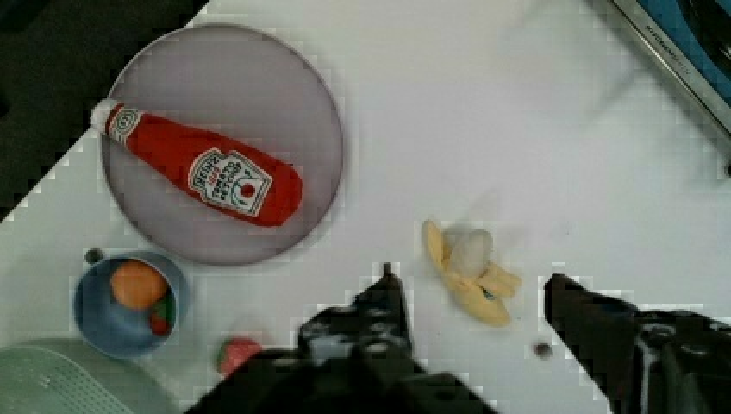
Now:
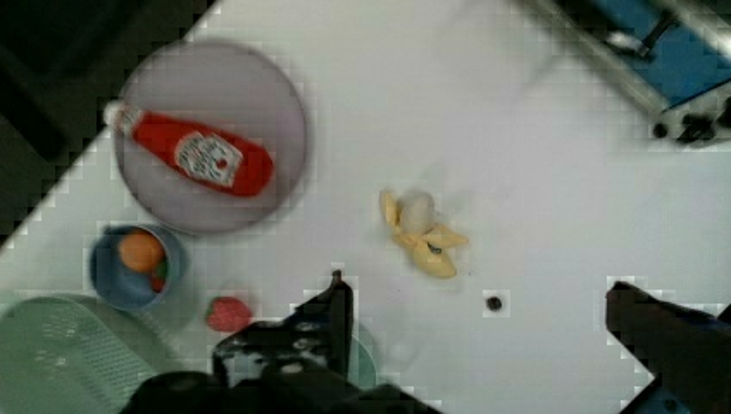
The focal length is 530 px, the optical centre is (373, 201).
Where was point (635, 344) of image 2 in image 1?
on the gripper
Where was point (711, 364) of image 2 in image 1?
on the gripper
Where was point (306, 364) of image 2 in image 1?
on the gripper
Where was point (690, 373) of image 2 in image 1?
on the gripper
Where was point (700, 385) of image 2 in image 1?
on the gripper
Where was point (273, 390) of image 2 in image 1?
on the gripper
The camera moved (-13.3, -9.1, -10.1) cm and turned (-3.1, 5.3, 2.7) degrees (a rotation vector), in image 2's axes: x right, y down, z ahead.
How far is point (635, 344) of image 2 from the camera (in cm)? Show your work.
In image 1: it moves with the camera, so can't triangulate
Depth ≈ 14.8 cm
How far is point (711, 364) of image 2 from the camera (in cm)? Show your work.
In image 1: it moves with the camera, so can't triangulate
Depth ≈ 11.9 cm
